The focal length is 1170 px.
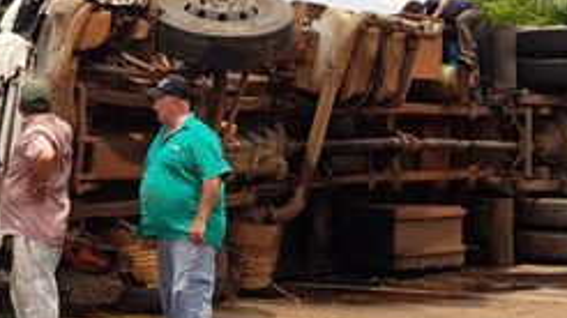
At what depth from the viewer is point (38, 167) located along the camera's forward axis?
6.02 metres

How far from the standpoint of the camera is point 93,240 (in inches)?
289

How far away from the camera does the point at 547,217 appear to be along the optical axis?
36.5 ft

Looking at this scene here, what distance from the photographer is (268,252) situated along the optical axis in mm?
8514

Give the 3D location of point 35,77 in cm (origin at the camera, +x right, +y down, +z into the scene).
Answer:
(-148, -49, 689)

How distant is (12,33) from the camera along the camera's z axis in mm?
7176

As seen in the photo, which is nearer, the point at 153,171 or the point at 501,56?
the point at 153,171

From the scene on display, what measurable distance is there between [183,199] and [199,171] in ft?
0.54

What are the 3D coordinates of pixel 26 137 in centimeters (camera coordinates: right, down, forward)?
(-135, -12, 605)

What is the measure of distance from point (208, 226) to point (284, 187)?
2.86m

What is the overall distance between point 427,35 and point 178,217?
13.3ft

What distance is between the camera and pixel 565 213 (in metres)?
11.1

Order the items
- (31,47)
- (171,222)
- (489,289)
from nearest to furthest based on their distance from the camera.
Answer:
1. (171,222)
2. (31,47)
3. (489,289)

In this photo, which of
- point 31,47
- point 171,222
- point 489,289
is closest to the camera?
point 171,222

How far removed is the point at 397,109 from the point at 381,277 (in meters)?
1.53

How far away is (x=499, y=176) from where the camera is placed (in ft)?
35.3

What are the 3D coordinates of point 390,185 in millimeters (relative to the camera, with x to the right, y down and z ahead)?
(897, 224, 9876)

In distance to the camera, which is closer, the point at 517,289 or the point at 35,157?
the point at 35,157

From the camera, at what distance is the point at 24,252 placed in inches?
242

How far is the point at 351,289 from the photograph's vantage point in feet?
30.9

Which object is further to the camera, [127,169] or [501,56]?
[501,56]

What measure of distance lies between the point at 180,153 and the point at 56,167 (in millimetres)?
712

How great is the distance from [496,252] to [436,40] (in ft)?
8.20
